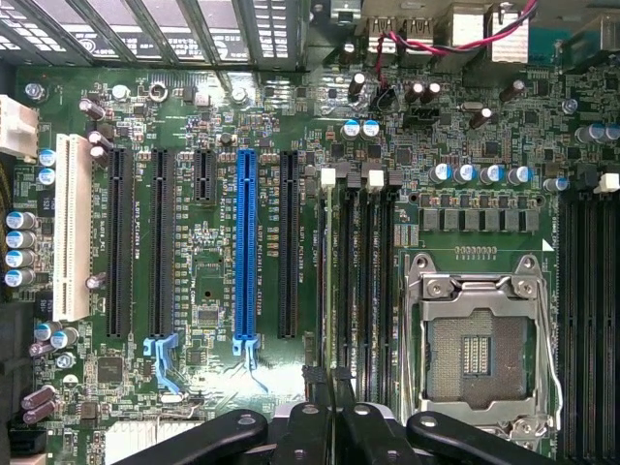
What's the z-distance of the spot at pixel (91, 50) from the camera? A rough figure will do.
roughly 18 centimeters
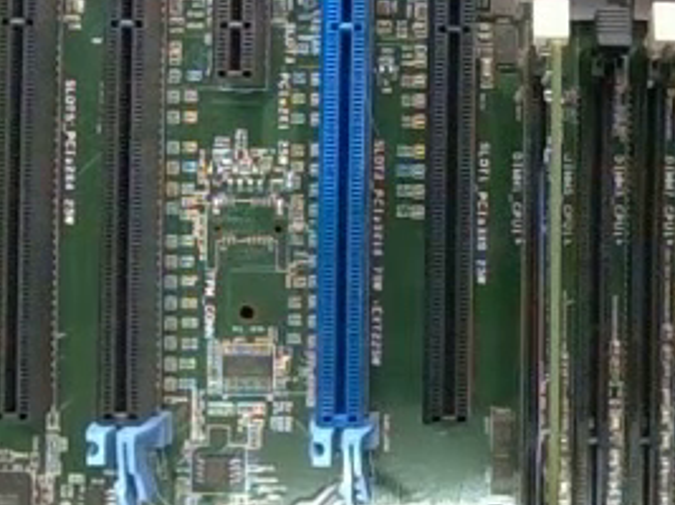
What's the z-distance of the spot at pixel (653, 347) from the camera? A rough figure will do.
roughly 19 centimeters
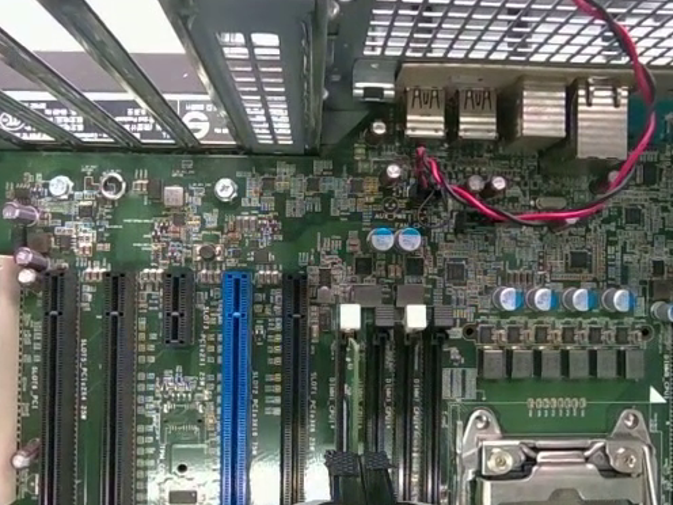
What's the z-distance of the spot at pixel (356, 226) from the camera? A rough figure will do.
roughly 20 centimeters
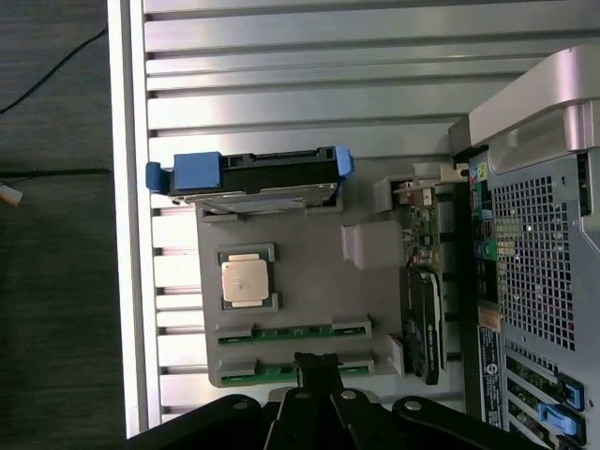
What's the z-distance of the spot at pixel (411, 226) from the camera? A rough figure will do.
roughly 33 centimeters
